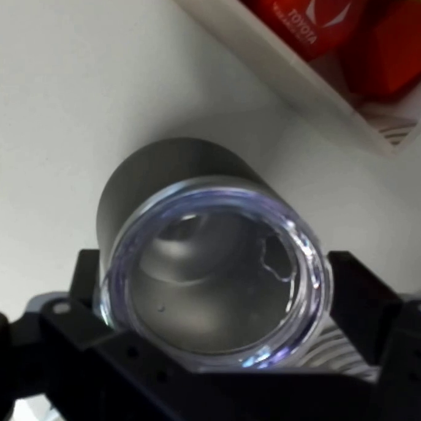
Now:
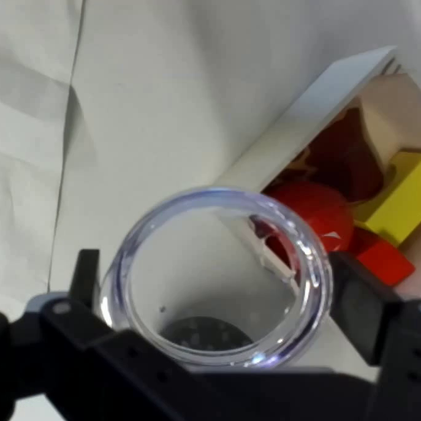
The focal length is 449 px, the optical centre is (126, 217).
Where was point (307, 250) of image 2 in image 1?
moved
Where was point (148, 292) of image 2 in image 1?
[109, 126]
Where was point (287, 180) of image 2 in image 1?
out of view
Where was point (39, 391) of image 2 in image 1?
on the gripper
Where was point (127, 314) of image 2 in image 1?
moved
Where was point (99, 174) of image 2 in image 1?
out of view
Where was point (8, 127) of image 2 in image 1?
out of view
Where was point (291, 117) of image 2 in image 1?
out of view
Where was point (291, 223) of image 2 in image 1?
moved
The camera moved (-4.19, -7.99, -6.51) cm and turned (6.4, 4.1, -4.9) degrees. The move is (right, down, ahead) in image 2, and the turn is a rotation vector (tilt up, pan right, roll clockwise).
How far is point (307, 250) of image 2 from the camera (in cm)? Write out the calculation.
Same point in image 1: it moved, so can't triangulate
Depth ~ 15.9 cm
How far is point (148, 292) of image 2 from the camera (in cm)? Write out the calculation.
Same point in image 1: (109, 126)
Lens distortion: small
Without the rotation = (109, 126) rotated by (-6.4, -4.1, 4.9) degrees = (83, 174)
Parallax in y = 174 - 292 = -118 px
Pixels from centre = 174 - 217 = -43 px
Depth = (focal length * move down - pixels from centre * move ahead) / parallax = (449 * (-7.99) - (-43) * (-6.51)) / (-118) = (-3587.51 - 279.93) / (-118) = -3867.44 / (-118) = 32.8 cm
